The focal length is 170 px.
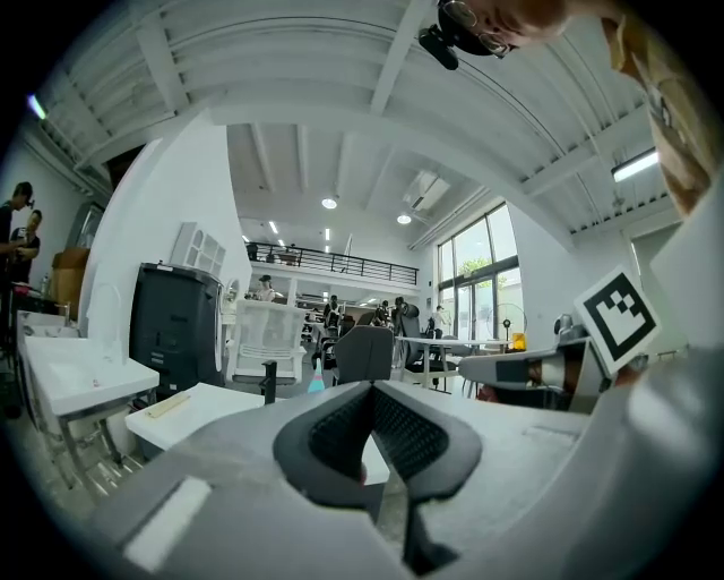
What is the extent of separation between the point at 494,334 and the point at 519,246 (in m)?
2.174

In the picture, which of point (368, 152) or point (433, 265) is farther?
point (433, 265)

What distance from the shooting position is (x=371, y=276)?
6272mm

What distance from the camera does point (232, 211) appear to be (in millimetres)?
2758

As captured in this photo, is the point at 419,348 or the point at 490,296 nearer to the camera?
the point at 419,348

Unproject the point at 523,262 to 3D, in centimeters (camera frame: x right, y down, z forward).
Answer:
(328.8, -64.7, 280.3)

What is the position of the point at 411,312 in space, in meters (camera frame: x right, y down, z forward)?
(0.506, 0.214, 1.874)

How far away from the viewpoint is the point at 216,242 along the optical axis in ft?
7.355

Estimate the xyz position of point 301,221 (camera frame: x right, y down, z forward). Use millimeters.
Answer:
(-2486, -2755, 6048)

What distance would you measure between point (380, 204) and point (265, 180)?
4.326 m

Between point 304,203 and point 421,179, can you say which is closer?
point 421,179

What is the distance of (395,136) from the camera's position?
42.43 inches

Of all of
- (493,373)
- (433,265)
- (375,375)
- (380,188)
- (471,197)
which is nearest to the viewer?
(493,373)

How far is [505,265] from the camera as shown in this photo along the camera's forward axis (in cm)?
348.4

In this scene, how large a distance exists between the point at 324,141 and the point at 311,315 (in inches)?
230.75

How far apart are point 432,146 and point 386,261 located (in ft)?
18.099

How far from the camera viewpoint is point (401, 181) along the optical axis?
4.856 metres

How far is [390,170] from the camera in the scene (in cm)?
450.6

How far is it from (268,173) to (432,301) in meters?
7.186

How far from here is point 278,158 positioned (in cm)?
428.3

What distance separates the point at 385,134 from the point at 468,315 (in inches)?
192.39

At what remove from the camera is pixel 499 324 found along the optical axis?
3518 mm

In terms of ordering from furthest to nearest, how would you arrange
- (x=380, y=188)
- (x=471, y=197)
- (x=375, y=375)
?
(x=380, y=188)
(x=471, y=197)
(x=375, y=375)
